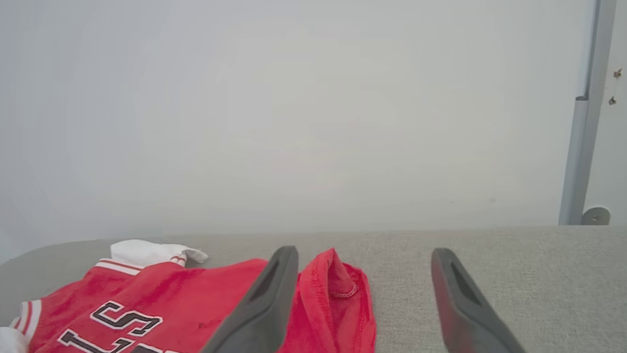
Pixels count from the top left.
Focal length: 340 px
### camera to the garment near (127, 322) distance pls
13 inches

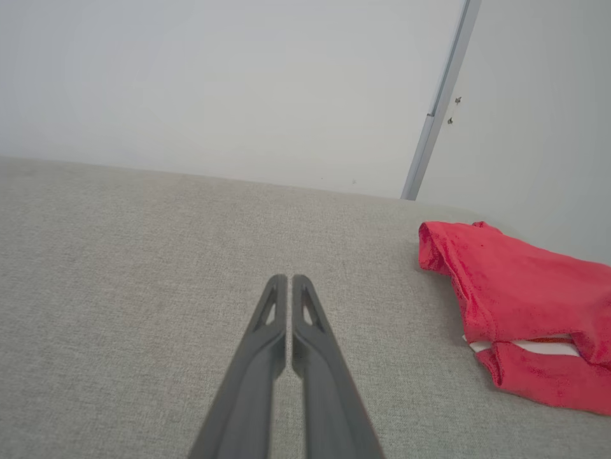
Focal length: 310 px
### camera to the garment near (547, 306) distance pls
9 inches

